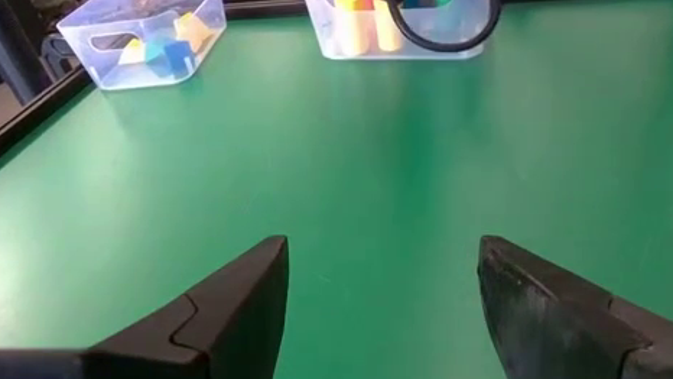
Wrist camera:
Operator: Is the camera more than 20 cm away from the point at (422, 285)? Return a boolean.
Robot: True
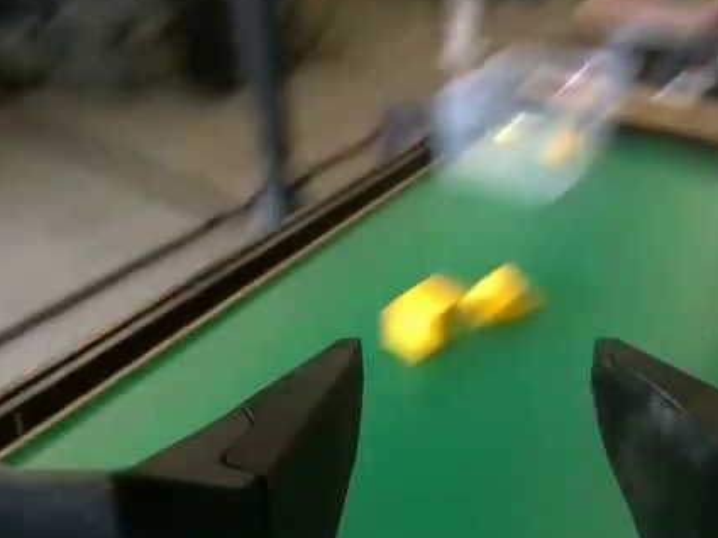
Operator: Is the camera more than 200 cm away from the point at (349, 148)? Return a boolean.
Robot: True
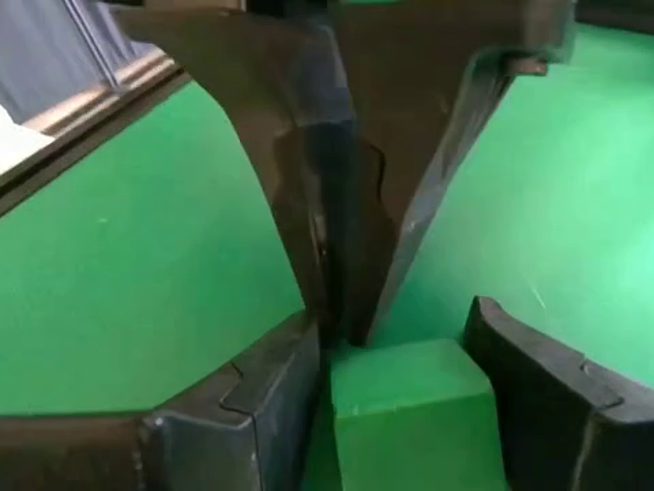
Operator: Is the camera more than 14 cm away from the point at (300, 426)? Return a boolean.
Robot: False
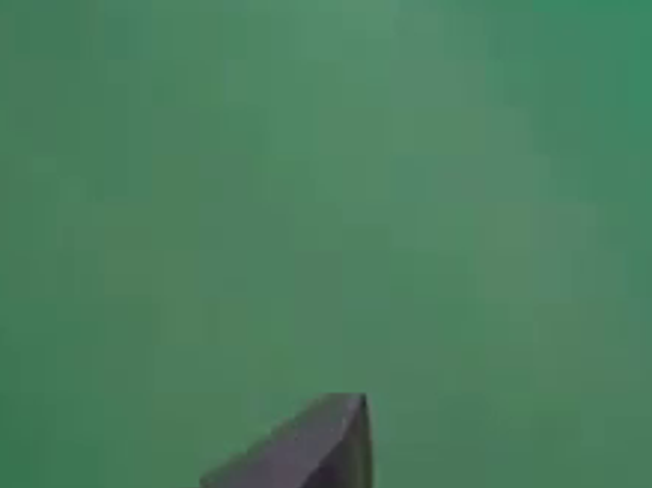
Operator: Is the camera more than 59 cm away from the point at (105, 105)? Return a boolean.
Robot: False
